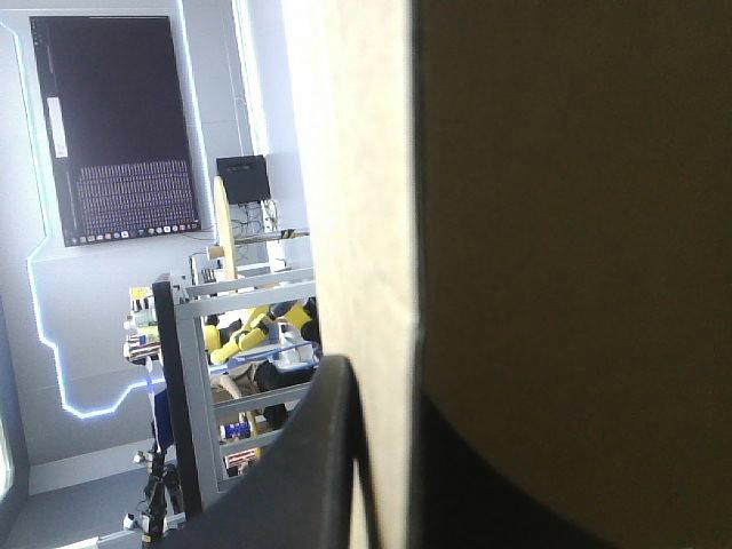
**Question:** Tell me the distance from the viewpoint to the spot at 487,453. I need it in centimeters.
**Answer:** Approx. 9.2 centimeters.

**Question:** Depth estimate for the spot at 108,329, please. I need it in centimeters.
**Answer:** Approx. 435.5 centimeters.

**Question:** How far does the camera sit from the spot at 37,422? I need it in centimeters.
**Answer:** Approx. 425.8 centimeters.

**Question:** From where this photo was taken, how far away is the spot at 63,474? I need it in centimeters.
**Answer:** Approx. 433.2 centimeters.

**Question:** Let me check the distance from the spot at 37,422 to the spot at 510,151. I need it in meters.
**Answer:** Approx. 5.016 meters.

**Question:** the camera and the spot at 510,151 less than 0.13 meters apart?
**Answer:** Yes.

